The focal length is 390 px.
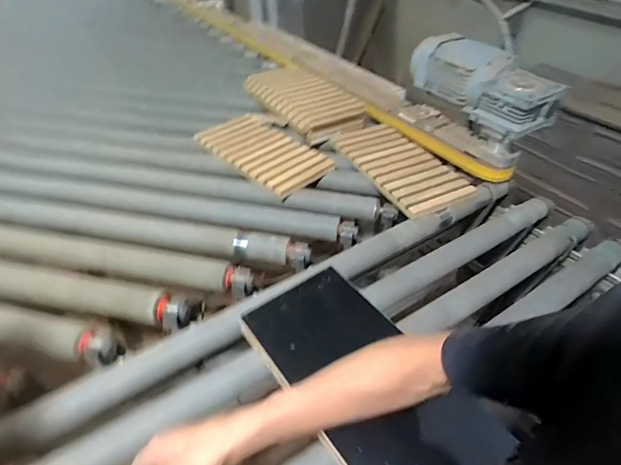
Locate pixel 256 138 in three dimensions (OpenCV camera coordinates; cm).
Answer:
(-14.1, -24.4, 100.7)

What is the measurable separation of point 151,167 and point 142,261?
1.177 feet

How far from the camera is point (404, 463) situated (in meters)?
0.444

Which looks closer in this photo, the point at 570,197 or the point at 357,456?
the point at 357,456

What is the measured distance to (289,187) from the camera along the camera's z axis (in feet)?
3.030

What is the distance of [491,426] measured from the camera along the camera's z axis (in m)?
0.464

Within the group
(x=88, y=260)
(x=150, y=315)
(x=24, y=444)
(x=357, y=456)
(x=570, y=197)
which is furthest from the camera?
(x=570, y=197)

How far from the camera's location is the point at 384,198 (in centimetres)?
88.4

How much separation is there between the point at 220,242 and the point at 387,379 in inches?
19.61

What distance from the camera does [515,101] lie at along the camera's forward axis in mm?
756

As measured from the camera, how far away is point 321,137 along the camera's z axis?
1038 millimetres

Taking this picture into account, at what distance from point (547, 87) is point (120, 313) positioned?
0.908 m

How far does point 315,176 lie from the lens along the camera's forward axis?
0.933 metres

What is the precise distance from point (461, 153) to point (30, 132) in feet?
3.928

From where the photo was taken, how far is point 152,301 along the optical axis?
0.683 metres

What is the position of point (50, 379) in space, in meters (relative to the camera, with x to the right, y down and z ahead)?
(-0.412, 0.233, 0.613)

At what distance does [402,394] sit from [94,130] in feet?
3.646

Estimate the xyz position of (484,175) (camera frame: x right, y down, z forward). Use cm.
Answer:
(40.0, -13.1, 89.0)

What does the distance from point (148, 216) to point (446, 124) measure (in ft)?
2.494

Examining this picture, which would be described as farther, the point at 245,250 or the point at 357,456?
the point at 245,250

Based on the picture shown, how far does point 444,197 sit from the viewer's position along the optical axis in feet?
2.724

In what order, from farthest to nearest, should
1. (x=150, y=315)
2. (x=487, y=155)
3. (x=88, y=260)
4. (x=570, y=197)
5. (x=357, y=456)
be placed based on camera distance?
(x=570, y=197)
(x=487, y=155)
(x=88, y=260)
(x=150, y=315)
(x=357, y=456)

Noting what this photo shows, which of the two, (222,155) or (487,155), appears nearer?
(487,155)
